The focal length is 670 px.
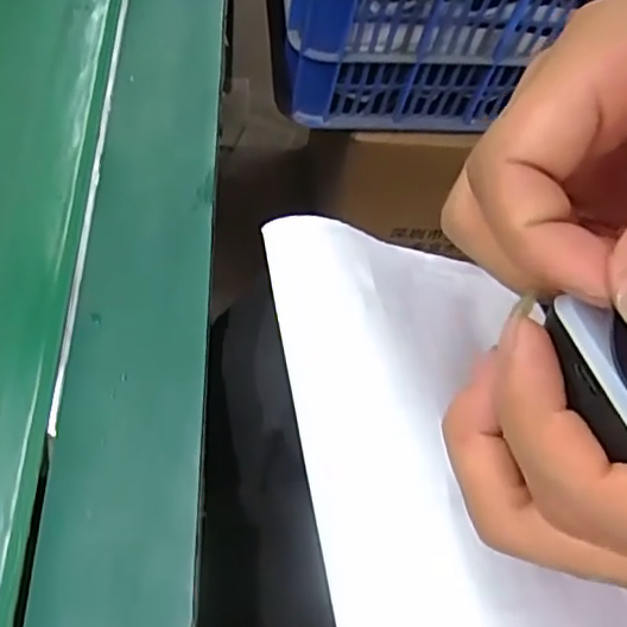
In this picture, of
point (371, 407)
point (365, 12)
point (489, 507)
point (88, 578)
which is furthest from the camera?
point (365, 12)

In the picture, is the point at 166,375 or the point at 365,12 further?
the point at 365,12

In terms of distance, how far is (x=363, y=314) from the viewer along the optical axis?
9.63 inches

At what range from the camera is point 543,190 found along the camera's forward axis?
0.531 feet

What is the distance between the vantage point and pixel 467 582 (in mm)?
216

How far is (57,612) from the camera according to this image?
204 millimetres

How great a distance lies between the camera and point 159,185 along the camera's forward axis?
0.925 feet

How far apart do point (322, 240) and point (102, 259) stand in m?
0.089

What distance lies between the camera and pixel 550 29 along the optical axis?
2.204 feet

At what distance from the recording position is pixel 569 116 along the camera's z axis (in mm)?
157

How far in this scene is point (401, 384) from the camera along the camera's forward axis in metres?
0.240

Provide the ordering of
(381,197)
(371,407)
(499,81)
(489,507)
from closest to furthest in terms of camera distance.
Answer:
1. (489,507)
2. (371,407)
3. (499,81)
4. (381,197)

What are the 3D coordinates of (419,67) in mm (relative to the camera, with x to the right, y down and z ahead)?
(106, -253, 693)

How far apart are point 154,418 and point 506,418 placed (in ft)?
0.418

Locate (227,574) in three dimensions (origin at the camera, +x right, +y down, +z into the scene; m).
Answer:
(-0.042, 0.122, 0.323)

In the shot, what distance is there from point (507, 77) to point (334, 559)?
63.4 cm

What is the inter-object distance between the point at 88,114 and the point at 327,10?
37.5 cm

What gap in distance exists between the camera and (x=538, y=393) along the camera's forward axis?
0.157 metres

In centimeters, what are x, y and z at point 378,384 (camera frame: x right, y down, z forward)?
(2.1, 2.4, 23.9)

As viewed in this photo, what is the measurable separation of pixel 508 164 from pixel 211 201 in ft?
0.495

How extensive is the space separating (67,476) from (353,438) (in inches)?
3.85
